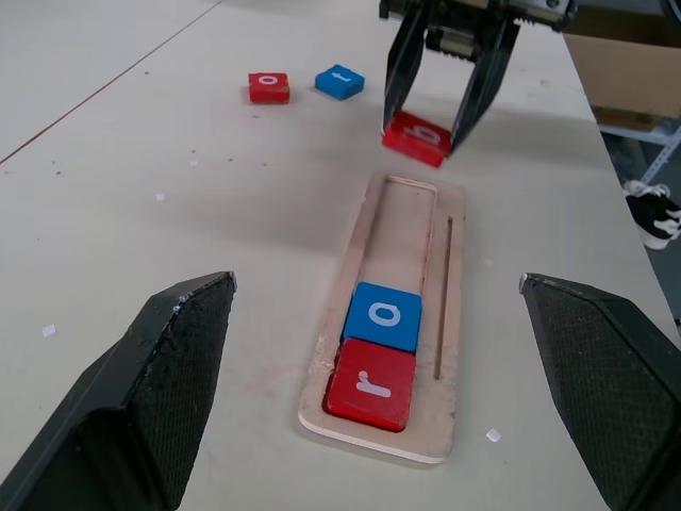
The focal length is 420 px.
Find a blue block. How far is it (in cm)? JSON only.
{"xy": [384, 316], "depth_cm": 18.6}
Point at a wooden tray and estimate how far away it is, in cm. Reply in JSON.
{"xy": [405, 247], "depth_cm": 22.3}
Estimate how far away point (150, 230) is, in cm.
21.5
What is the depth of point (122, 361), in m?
0.063
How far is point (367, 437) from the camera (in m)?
0.155
